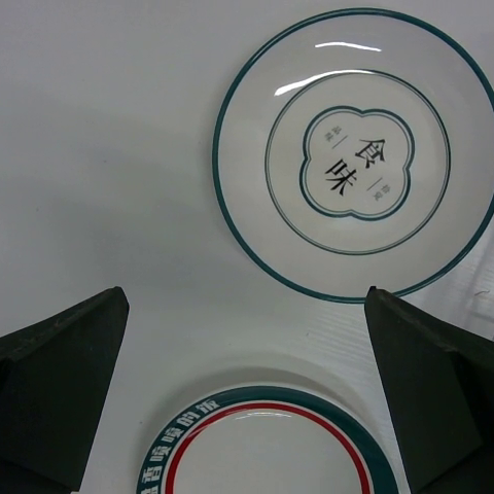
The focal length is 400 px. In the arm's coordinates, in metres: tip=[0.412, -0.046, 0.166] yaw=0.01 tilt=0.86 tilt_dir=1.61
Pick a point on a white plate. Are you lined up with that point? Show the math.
White plate: pixel (359, 143)
Where the gripper would land if it went straight down: (258, 269)
Gap right in the picture ≈ 0.074 m
Gap up in the picture ≈ 0.091 m
Picture right, in the arm's axes = (cos(yaw), sin(yaw)) = (cos(0.01), sin(0.01)) = (1.000, 0.010)
Picture up, in the arm's axes = (-sin(yaw), cos(yaw)) = (-0.010, 1.000)
Move = gap right · picture right + gap up · picture up = 0.074 · (1.000, 0.010) + 0.091 · (-0.010, 1.000) = (0.073, 0.092) m
Target = tip + move = (0.412, -0.046) + (0.073, 0.092) = (0.485, 0.046) m
Length of the move = √(0.073² + 0.092²) = 0.117 m
Lined up (within 0.02 m)? 0.117 ≥ 0.02, so no
